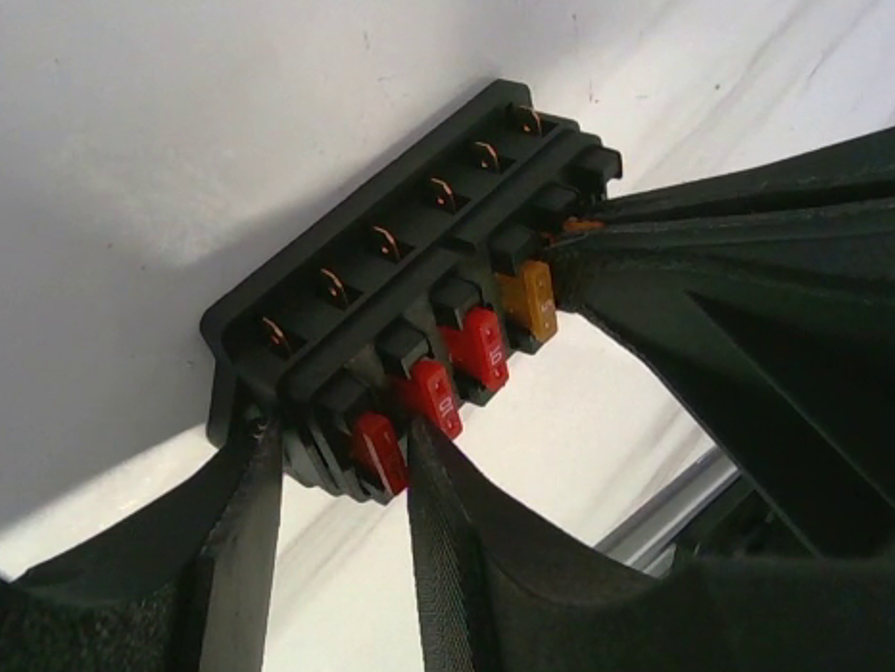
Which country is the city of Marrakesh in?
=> Morocco
Are my fingertips within 2 cm of the fuse box seen at <402, 283>? True or false?
=> false
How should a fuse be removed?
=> Grip it by its plastic body and pull it straight out without twisting.
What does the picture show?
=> A gripper's dark fingers are around a black fuse holder with coloured blade fuses, on a pale, marble-look surface.
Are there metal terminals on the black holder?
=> Yes, a row of metal terminals runs along it.
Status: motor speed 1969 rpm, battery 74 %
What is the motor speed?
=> The motor speed is 1969 rpm.
